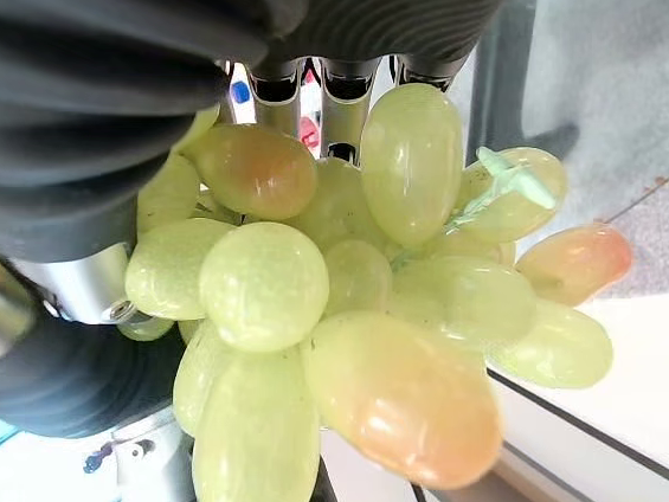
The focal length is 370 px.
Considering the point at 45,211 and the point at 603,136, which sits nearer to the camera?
the point at 45,211

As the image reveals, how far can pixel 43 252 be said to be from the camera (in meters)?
0.064

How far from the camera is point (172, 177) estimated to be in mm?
75

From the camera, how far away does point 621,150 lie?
0.434 m

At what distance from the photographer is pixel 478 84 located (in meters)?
0.506

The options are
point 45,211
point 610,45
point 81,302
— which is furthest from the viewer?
point 610,45

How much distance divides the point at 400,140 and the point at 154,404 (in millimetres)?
103

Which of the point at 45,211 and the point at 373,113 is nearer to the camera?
the point at 45,211

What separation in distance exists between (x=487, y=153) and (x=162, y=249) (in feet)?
0.238

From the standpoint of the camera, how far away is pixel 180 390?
0.087 meters

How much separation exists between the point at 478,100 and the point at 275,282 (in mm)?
543

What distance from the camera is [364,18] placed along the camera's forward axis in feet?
0.219

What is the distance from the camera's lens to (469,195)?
8.7 centimetres

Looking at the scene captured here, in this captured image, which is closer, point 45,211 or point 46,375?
point 45,211

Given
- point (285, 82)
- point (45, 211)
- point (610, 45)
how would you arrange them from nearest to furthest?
point (45, 211), point (285, 82), point (610, 45)

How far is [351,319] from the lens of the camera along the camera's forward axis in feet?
0.210

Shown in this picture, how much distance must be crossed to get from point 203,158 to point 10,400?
74mm

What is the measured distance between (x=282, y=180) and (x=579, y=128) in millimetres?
491

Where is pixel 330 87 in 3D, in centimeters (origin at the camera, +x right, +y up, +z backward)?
(-0.1, 5.5, -12.8)

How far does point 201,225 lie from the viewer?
0.245 ft

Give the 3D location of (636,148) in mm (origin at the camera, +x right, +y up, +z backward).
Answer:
(321, 108, -422)

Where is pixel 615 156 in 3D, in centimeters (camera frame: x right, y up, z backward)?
(31.2, 10.4, -44.1)
